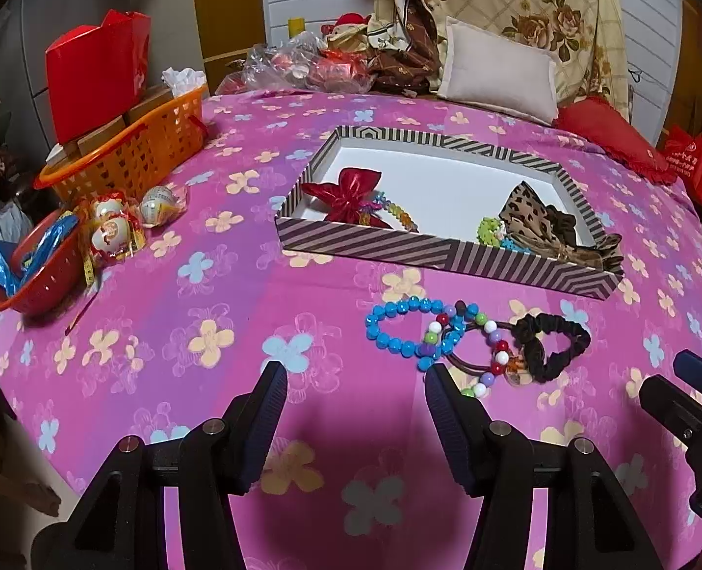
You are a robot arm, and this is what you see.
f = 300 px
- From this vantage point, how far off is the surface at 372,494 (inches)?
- about 6 inches
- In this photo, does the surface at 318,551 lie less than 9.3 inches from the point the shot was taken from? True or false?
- true
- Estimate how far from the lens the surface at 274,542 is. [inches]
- about 5 inches
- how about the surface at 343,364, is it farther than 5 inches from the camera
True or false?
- true
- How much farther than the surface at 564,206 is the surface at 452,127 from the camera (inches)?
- about 7 inches
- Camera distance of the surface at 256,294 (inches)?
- about 9 inches
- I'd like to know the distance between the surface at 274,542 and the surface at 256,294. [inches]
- about 7 inches
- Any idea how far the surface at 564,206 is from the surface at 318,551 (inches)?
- about 18 inches
